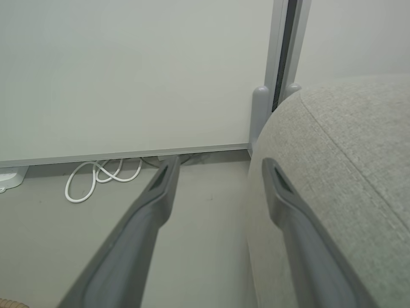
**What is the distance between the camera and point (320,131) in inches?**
Around 6.2 inches

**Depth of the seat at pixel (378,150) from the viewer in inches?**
Around 4.6 inches

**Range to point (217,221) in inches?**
Around 18.8 inches

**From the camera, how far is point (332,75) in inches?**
Around 18.6 inches

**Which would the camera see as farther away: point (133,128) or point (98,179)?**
Point (98,179)

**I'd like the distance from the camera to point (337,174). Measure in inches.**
Around 5.0 inches

